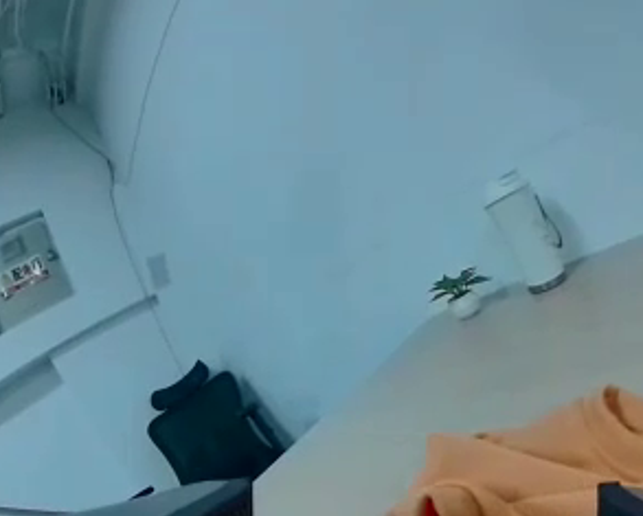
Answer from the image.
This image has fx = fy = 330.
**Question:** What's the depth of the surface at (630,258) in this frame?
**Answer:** 349 mm

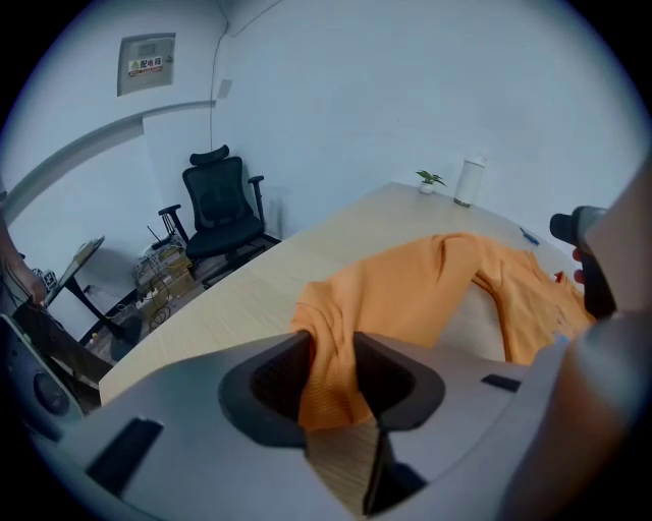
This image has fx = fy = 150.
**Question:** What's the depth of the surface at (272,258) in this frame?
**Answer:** 193 mm

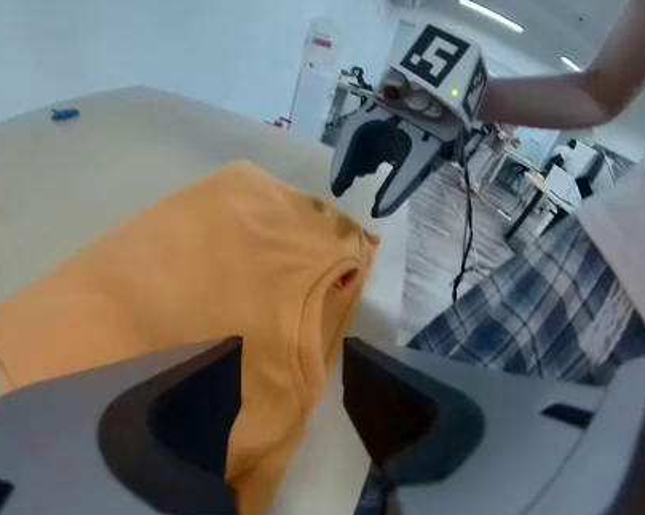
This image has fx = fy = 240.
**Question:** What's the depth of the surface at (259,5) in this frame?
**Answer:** 881 mm

